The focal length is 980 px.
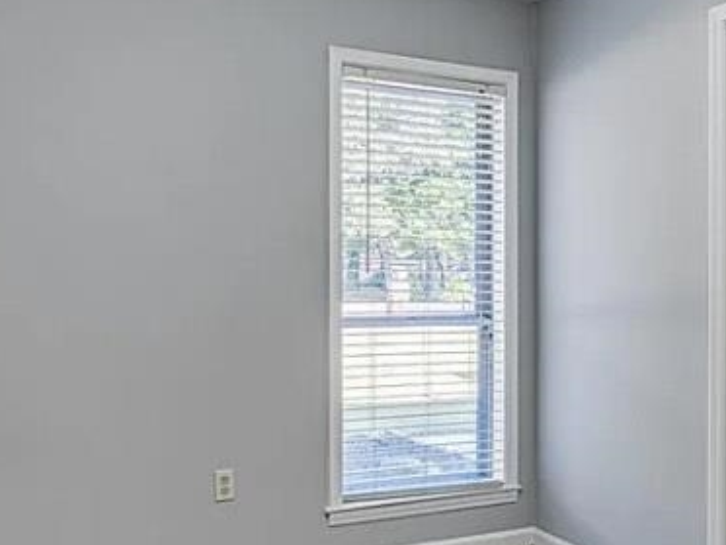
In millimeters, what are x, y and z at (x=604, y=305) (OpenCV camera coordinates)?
(972, 134, 3860)

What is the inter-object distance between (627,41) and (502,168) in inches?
31.8

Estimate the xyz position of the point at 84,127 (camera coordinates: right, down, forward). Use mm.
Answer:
(-962, -503, 3531)

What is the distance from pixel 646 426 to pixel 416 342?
40.4 inches

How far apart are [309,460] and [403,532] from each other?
0.54 meters

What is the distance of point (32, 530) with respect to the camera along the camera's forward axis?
3.43 metres

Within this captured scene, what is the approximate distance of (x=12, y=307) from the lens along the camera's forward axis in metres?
3.42

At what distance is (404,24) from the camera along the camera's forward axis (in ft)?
13.4

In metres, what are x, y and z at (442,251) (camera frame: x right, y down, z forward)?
(0.34, -0.09, 4.16)

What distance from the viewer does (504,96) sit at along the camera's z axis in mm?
4278

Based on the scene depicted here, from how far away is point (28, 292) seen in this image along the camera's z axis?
3444 mm

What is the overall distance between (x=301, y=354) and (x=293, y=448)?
365 millimetres

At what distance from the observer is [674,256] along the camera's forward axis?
3.46m

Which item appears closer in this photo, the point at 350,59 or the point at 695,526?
the point at 695,526

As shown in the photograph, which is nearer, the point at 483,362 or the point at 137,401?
the point at 137,401

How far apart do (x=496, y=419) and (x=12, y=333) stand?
2.02 m

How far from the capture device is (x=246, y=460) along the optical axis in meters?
3.75

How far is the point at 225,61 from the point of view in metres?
3.75

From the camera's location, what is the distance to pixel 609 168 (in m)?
3.81

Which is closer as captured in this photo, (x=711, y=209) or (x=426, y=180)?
(x=711, y=209)

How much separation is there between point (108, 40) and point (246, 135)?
588 millimetres
